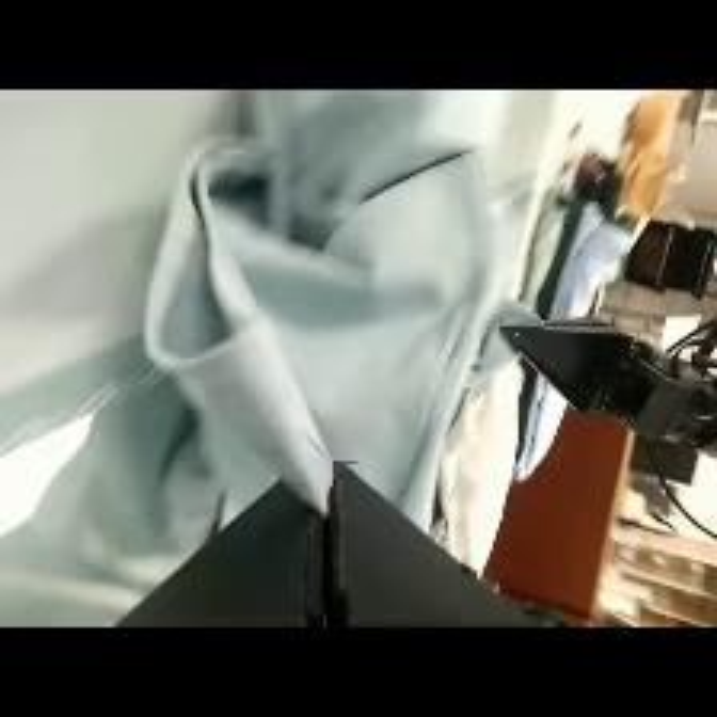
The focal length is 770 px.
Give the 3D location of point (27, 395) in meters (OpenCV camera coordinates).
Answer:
(-0.099, 0.008, 0.248)

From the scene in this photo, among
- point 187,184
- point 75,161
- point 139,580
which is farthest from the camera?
point 139,580

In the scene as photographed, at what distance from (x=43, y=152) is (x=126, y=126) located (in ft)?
0.11

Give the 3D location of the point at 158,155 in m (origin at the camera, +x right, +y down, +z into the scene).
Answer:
(-0.060, -0.074, 0.262)

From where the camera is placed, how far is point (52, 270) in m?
0.24

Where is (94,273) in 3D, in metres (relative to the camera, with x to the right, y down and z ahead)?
(-0.080, -0.032, 0.256)

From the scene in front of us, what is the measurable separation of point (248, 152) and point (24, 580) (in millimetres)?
178

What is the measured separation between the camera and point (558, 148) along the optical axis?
831 mm

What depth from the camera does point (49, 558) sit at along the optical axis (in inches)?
11.04

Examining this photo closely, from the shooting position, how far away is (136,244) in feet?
0.88

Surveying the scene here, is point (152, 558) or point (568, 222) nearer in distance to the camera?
point (152, 558)

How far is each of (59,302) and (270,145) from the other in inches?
4.21

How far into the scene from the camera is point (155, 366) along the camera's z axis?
0.993 ft

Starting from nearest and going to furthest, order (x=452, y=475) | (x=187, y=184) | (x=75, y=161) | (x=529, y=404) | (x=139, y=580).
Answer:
(x=75, y=161), (x=187, y=184), (x=139, y=580), (x=452, y=475), (x=529, y=404)

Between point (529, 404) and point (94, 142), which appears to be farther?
point (529, 404)

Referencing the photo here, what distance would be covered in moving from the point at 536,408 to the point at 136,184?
72.6cm

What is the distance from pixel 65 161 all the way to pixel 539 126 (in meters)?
0.60

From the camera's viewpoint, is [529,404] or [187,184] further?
[529,404]

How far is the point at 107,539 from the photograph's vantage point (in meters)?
0.31

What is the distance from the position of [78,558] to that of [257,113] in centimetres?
18.8

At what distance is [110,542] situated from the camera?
1.016 ft

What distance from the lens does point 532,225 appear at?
0.83 m

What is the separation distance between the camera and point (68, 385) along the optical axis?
263mm
